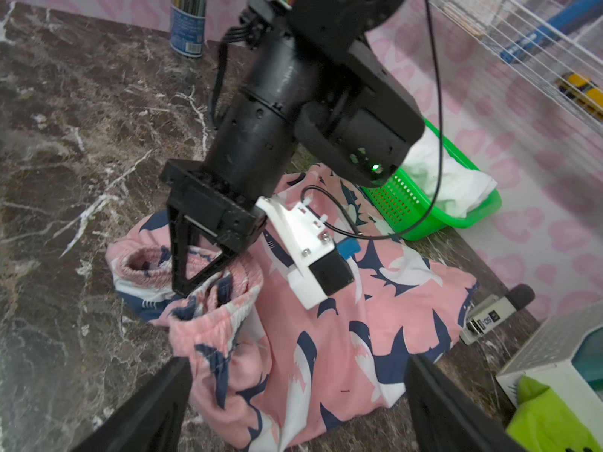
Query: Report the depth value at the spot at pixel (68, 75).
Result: 36.6 cm.
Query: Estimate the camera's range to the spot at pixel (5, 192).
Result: 24.5 cm.
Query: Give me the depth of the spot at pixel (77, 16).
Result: 45.8 cm.
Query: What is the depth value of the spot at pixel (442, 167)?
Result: 38.8 cm.
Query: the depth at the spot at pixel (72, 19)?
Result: 44.9 cm.
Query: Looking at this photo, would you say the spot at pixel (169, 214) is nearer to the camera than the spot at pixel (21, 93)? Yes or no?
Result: Yes.
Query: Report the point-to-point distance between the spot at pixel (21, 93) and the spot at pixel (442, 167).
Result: 58.2 cm.
